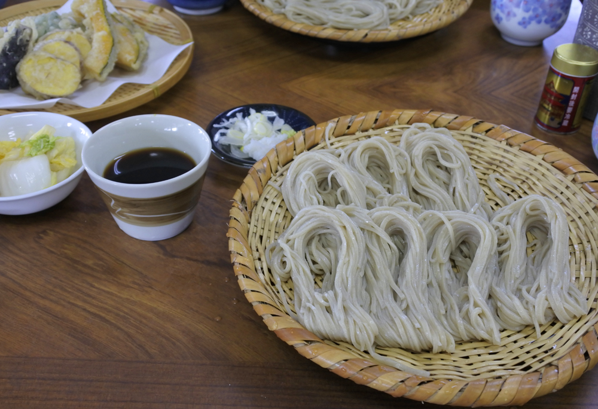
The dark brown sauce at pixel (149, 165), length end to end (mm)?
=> 62 mm
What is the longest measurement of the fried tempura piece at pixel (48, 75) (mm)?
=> 53 mm
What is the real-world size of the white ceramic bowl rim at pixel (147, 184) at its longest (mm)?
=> 80 mm
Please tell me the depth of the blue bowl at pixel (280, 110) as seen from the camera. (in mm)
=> 545 mm
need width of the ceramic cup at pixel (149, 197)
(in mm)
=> 83 mm
